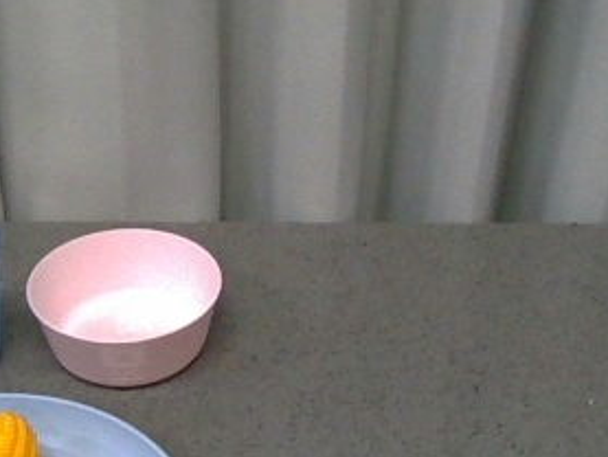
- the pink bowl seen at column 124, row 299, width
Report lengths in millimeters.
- Around 113 millimeters, I'd say.
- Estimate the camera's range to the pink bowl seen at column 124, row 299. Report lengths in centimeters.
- 59.0 centimeters, roughly.
